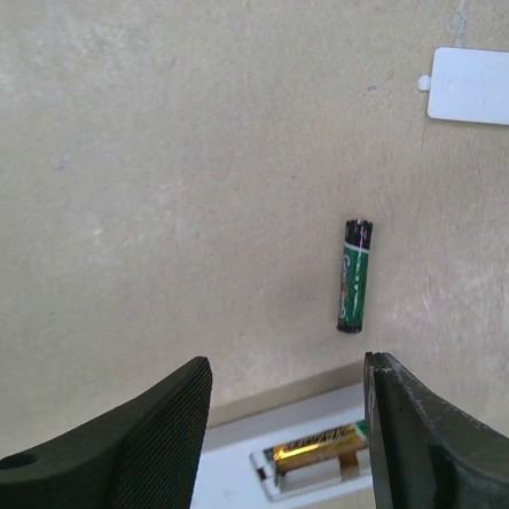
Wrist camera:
- What's the spacing between the jaw tips and the battery at pixel (357, 226)? Report lengths in mm. Just the number.
= 61
